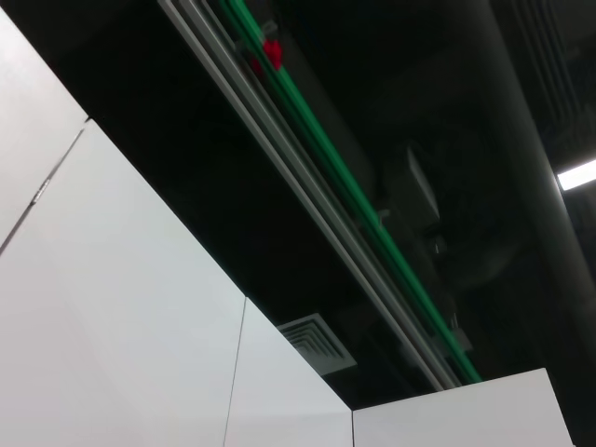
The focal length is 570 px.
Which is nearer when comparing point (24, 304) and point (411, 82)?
point (24, 304)

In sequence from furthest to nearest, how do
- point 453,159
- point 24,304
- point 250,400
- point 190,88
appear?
point 453,159 → point 190,88 → point 250,400 → point 24,304

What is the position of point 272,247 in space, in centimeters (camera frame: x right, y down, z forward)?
(-9.2, 9.6, 265.4)

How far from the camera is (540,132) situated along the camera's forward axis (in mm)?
2472

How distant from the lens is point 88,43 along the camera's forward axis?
2009mm

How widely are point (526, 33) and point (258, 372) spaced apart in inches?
74.49

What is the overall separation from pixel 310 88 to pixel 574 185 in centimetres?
133.3

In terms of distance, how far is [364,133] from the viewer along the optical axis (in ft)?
7.995

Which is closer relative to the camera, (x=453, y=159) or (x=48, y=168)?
(x=48, y=168)

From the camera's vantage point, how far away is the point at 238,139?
2268 millimetres

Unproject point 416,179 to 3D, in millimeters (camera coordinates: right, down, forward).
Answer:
(566, -216, 2579)

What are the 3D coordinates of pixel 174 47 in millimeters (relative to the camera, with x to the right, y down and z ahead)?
(-414, -633, 2017)

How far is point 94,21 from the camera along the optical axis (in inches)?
77.16

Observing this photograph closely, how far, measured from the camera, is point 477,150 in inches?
98.35

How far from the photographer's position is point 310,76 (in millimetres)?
2268

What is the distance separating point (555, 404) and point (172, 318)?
69.6 cm

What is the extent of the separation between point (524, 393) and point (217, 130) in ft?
5.096

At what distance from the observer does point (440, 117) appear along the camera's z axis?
2.401 meters

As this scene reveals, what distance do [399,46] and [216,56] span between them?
0.742m

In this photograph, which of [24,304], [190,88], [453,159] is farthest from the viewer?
[453,159]

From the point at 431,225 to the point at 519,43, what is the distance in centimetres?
90.1

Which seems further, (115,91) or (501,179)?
(501,179)

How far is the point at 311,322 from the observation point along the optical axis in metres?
3.007
